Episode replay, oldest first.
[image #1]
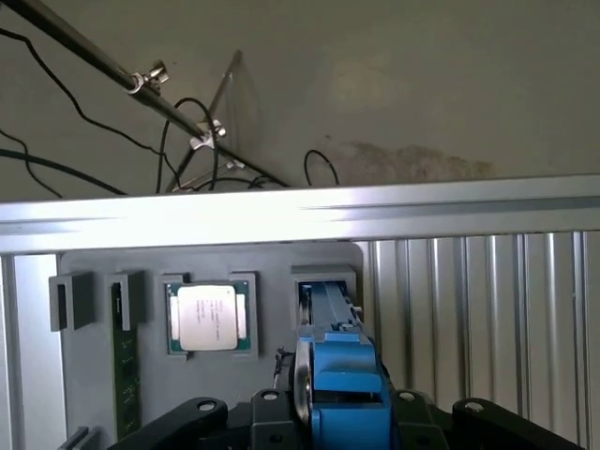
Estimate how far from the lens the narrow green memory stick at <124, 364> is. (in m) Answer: Looks like 0.235 meters.
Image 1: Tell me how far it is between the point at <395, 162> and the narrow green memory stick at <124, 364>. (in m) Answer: 0.977 meters or so.
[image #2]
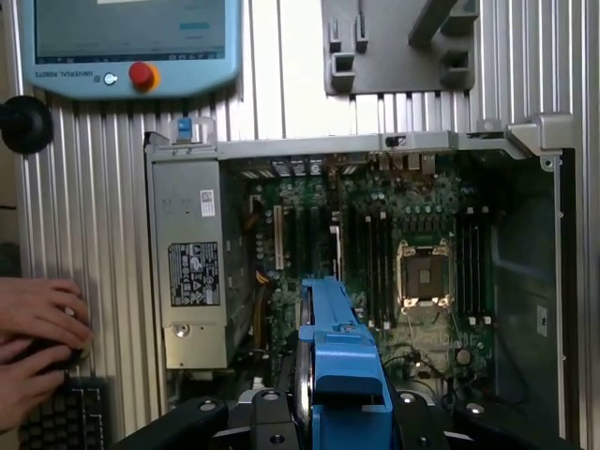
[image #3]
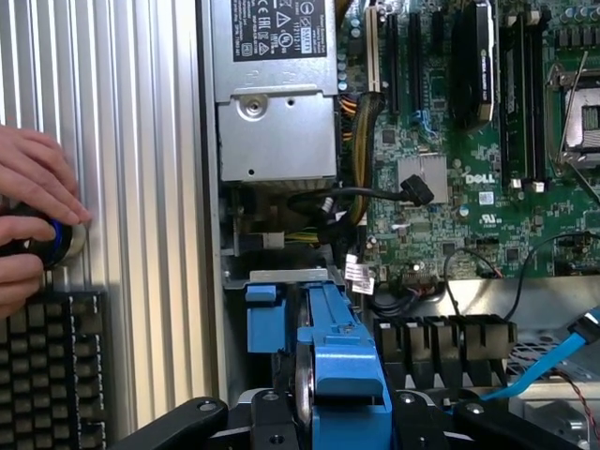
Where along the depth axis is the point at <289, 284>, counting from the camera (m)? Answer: 0.217 meters, roughly.
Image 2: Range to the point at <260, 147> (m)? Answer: I'd estimate 0.355 meters.
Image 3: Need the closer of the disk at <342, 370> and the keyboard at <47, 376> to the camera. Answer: Closer: the disk
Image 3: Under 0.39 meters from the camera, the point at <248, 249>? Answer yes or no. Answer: yes
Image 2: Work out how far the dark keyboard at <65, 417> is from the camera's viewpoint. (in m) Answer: Roughly 0.519 meters.
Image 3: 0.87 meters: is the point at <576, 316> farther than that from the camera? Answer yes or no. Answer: no
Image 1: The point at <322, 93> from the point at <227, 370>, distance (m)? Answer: It's about 0.980 meters.
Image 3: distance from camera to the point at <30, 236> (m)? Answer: About 0.310 meters from the camera.
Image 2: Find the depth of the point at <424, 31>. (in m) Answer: That's 0.469 meters.
